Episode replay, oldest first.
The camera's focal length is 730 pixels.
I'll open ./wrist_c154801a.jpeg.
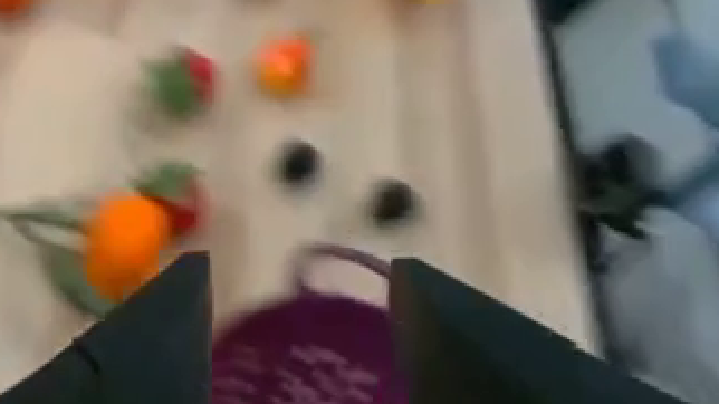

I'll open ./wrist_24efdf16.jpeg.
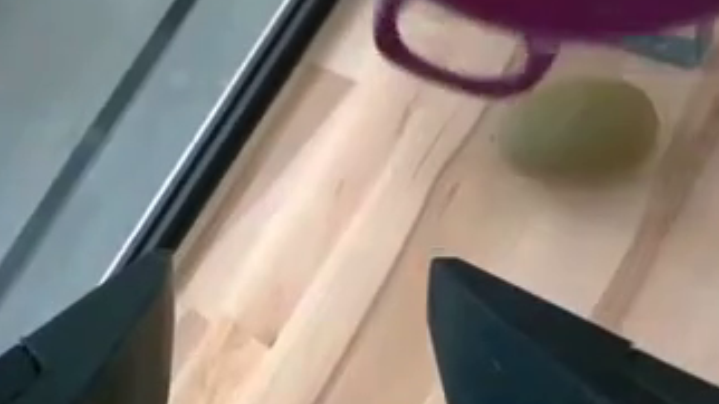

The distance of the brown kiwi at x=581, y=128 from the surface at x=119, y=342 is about 12 inches.
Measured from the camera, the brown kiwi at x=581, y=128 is 13 inches away.
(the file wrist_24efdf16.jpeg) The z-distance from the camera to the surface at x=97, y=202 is 66 inches.
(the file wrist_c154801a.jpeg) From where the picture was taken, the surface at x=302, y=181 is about 13 inches away.
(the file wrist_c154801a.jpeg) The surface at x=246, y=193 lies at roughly 13 inches from the camera.
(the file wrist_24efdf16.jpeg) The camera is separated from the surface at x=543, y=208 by 15 inches.
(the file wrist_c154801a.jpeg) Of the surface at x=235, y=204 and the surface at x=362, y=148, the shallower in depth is the surface at x=235, y=204.
